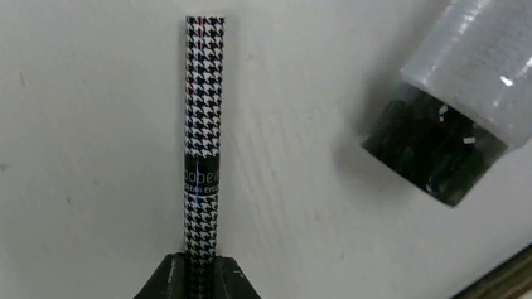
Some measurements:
**Question:** In image pixels, stepping by dx = x of the houndstooth pencil near (204, 29) minus x of the black cap near (420, 136) moves you which way, right or left?
**Answer:** left

**Question:** Is the list [the houndstooth pencil near (204, 29), the black cap near (420, 136)] already sorted by image x from smallest to largest, with x growing rightward?
**Answer:** yes

